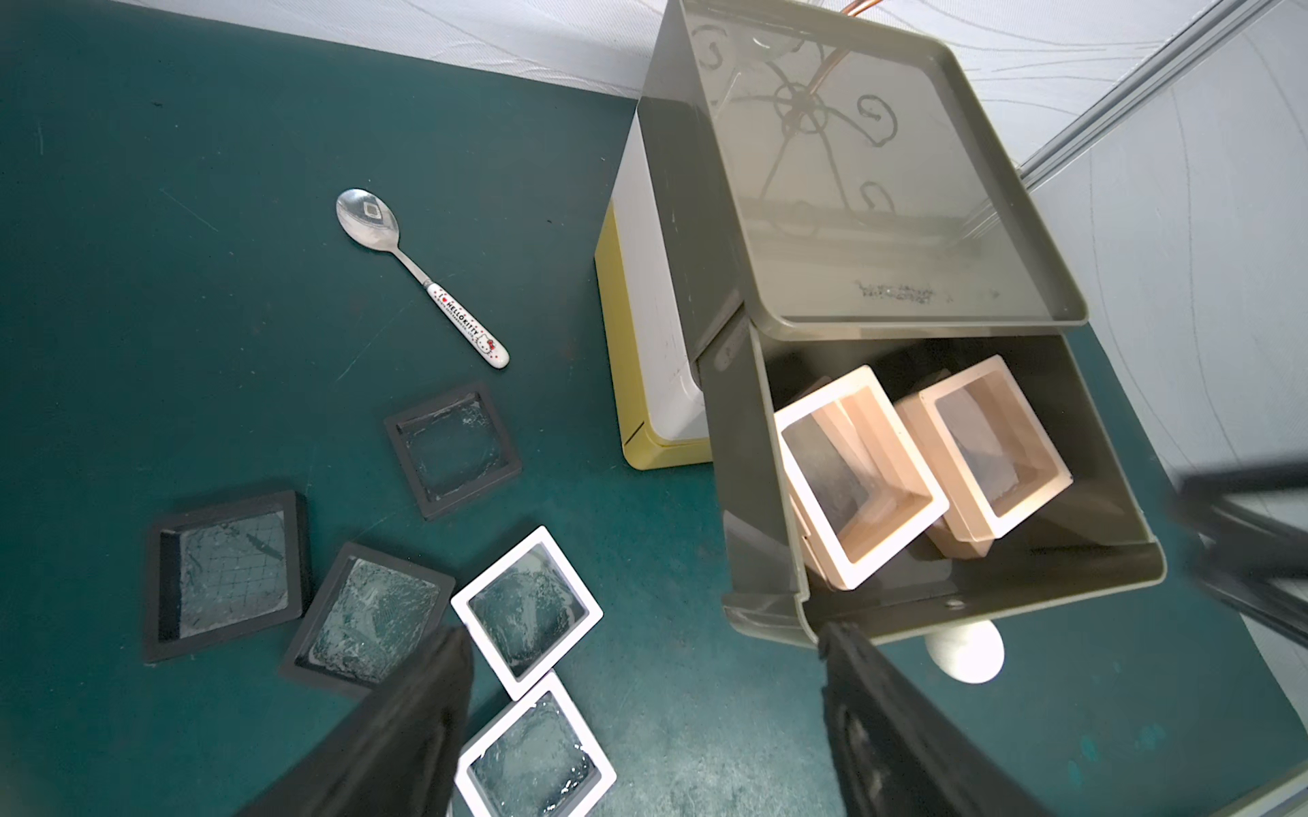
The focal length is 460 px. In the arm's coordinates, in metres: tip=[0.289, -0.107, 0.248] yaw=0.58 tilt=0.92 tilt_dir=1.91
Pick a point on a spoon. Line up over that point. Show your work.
Spoon: pixel (418, 272)
Spot straight below the gripper: (541, 627)
Gap right in the picture ≈ -0.116 m
Gap up in the picture ≈ 0.234 m
Picture right, in the arm's axes = (cos(yaw), sin(yaw)) = (cos(0.58), sin(0.58)) = (0.836, 0.548)
Picture up, in the arm's axes = (-sin(yaw), cos(yaw)) = (-0.548, 0.836)
Move = gap right · picture right + gap up · picture up = -0.116 · (0.836, 0.548) + 0.234 · (-0.548, 0.836) = (-0.225, 0.132) m
Target = tip + move = (0.289, -0.107) + (-0.225, 0.132) = (0.064, 0.025) m
Distance to move = √((-0.225)² + 0.132²) = 0.261 m
Already lined up (within 0.02 m)? 0.261 ≥ 0.02, so no
